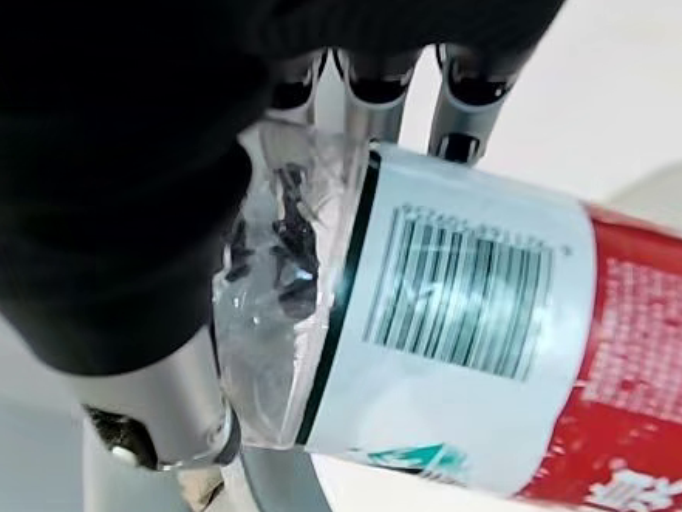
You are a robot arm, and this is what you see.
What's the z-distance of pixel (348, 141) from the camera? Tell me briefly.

From the lens, pixel (348, 141) is about 10.6cm away.

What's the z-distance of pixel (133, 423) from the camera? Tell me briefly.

From the lens, pixel (133, 423) is about 7.4cm away.

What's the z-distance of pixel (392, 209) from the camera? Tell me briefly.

From the lens, pixel (392, 209) is about 9.9cm away.

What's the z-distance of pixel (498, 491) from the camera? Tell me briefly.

From the lens, pixel (498, 491) is about 11.4cm away.

